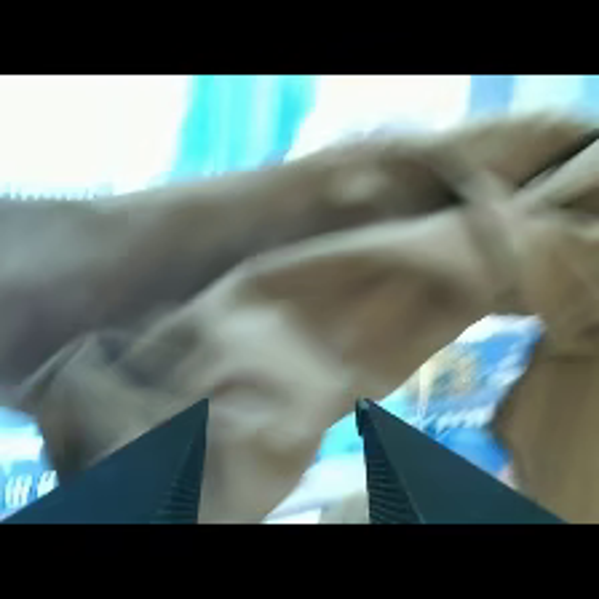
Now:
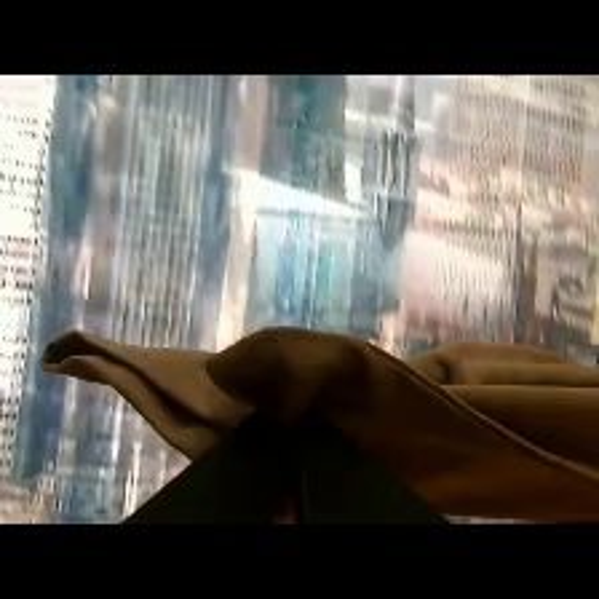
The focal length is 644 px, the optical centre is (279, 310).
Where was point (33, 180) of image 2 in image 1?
out of view
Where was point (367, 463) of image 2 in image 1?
on the gripper
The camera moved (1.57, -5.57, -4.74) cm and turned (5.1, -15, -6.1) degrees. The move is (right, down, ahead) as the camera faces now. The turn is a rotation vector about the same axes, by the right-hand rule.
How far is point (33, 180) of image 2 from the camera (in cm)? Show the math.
Same point in image 1: out of view, so can't triangulate
Estimated depth ≈ 31.6 cm
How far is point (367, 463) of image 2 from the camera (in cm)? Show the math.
Same point in image 1: it moves with the camera, so can't triangulate
Estimated depth ≈ 12.4 cm
